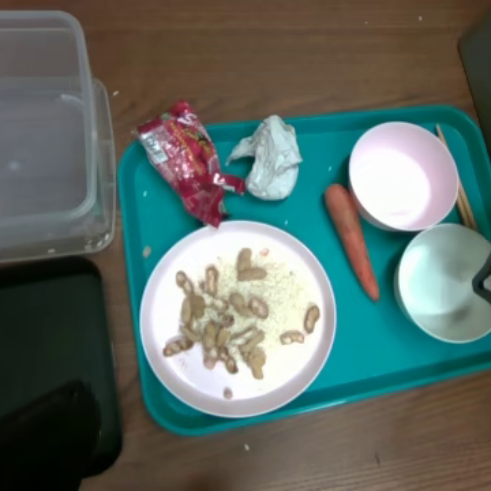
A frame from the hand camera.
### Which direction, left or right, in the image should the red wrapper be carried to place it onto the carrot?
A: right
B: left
A

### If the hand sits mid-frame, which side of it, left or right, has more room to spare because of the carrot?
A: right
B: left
B

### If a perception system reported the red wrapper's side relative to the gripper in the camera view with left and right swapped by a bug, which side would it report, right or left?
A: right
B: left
A

